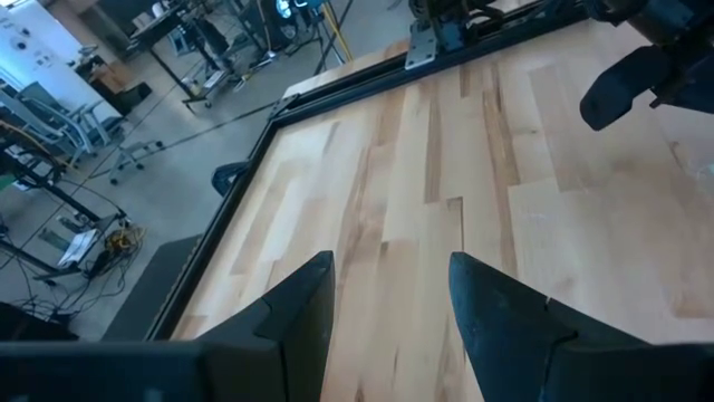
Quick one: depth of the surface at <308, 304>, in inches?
2.9
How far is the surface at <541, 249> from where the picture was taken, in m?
0.293
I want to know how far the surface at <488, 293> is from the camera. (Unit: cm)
8.0
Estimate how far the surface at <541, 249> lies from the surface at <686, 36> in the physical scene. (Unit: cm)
17.3
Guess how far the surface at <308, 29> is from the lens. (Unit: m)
3.752
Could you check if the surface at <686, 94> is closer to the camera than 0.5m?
Yes.
